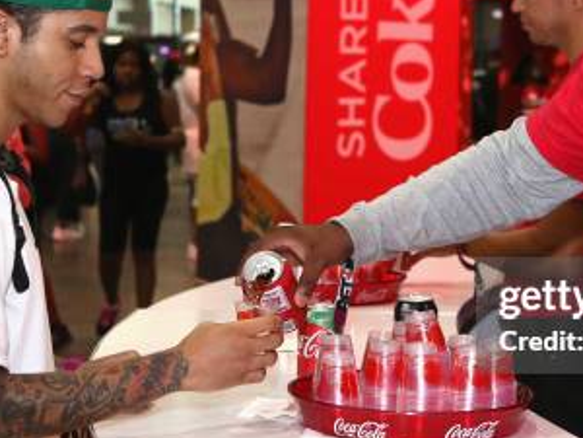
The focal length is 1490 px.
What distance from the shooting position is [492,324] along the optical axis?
2.59m

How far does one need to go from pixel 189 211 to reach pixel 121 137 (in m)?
4.32

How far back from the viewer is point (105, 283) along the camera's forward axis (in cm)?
774

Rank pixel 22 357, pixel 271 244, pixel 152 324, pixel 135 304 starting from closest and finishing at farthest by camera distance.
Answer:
pixel 22 357
pixel 271 244
pixel 152 324
pixel 135 304

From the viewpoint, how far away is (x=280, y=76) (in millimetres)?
5823

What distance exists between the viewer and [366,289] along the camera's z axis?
126 inches

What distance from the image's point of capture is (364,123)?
5.86 m

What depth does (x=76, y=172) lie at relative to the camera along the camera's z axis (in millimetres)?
10478

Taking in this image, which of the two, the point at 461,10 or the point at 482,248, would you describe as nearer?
the point at 482,248

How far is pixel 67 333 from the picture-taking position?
7.57m

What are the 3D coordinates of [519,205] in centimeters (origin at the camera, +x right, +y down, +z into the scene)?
(40, -2, 260)

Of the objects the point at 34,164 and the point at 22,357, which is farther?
the point at 34,164

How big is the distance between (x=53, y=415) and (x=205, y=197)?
14.1 feet

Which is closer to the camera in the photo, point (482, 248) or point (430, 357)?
point (430, 357)

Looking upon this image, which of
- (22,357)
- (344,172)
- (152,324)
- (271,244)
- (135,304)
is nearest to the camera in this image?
(22,357)

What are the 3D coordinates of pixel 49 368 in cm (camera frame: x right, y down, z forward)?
(-34, 21, 213)

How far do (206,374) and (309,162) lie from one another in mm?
3727

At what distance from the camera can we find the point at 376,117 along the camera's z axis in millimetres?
5901

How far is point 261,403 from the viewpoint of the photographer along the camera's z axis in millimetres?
2408

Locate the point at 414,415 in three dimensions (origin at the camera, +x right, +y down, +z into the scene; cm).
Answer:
(17, 28, 210)

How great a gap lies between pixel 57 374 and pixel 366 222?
2.46 feet

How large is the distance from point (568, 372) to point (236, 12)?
355 centimetres

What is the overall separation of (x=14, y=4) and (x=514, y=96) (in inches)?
217
